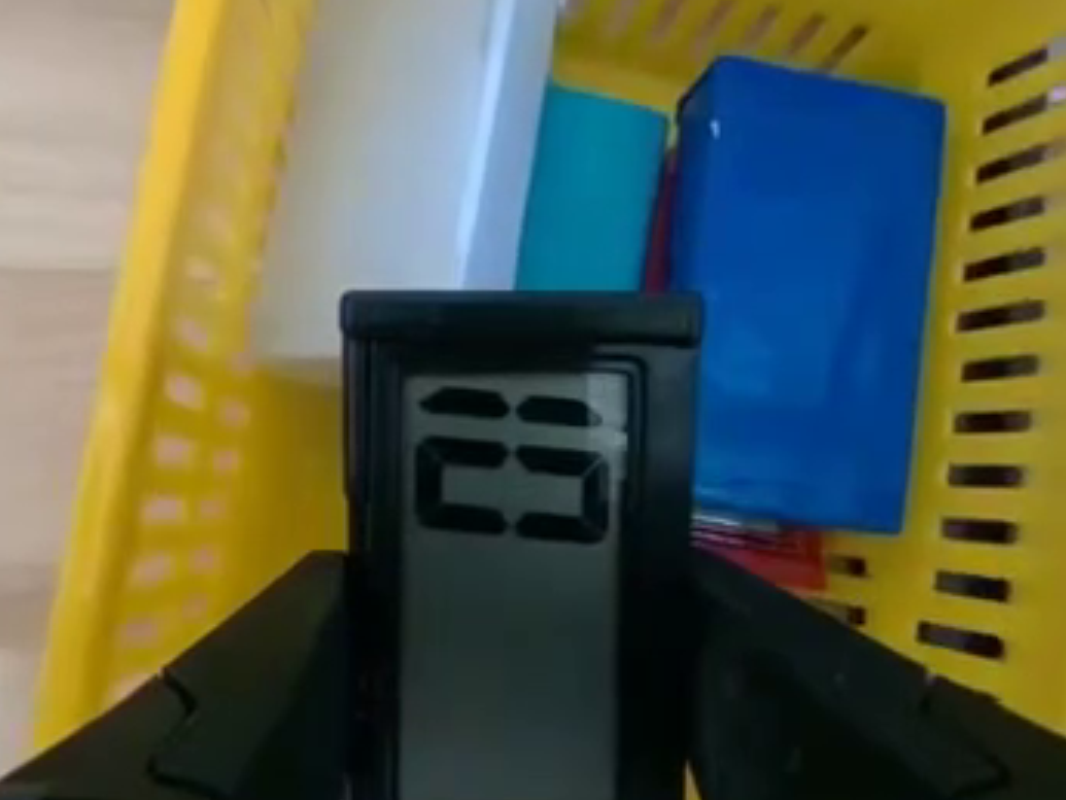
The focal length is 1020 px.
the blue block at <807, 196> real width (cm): 3.5
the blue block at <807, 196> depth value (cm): 13.8
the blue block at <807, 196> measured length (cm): 6.2
